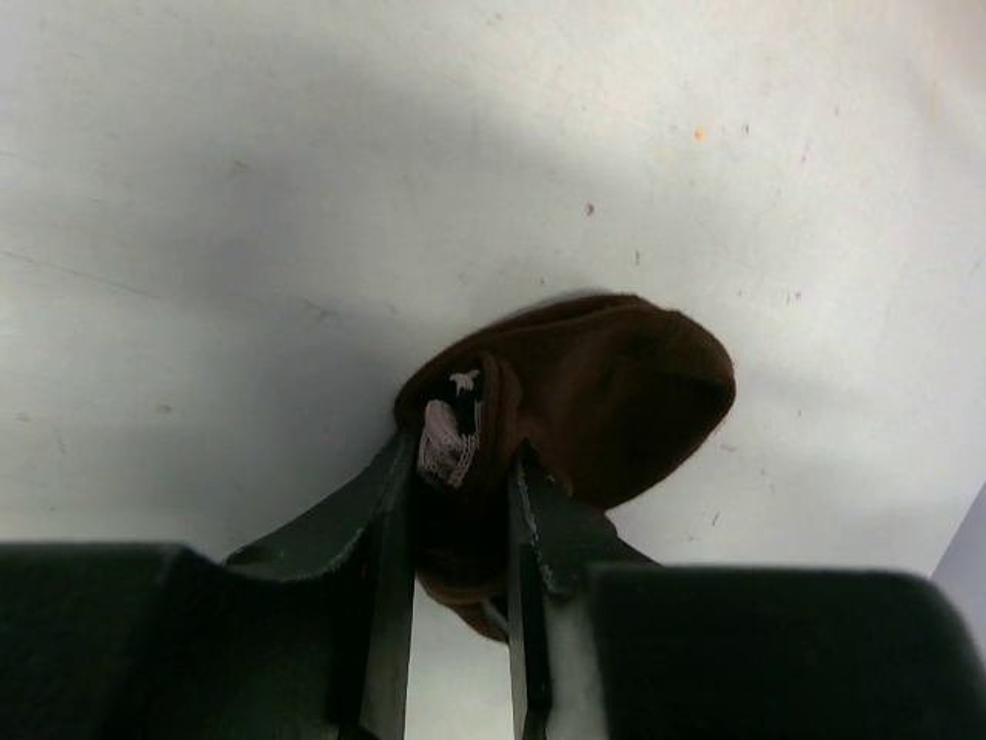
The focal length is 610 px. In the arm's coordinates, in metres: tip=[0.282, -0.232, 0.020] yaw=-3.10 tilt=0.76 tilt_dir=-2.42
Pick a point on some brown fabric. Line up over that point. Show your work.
Brown fabric: at (613, 384)
Going straight down, the gripper lands at: (466, 445)
Gap right in the image ≈ 0.051 m
Gap up in the image ≈ 0.003 m
Image right, in the arm's axes = (cos(yaw), sin(yaw)) = (cos(-3.10), sin(-3.10)) = (-0.999, -0.042)
Image up, in the arm's axes = (-sin(yaw), cos(yaw)) = (0.042, -0.999)
Move = gap right · image right + gap up · image up = 0.051 · (-0.999, -0.042) + 0.003 · (0.042, -0.999) = (-0.051, -0.005) m
New position = tip + move = (0.282, -0.232) + (-0.051, -0.005) = (0.231, -0.237) m
Distance to move = √((-0.051)² + (-0.005)²) = 0.051 m
Lined up to begin with (within 0.02 m)? 0.051 ≥ 0.02, so no
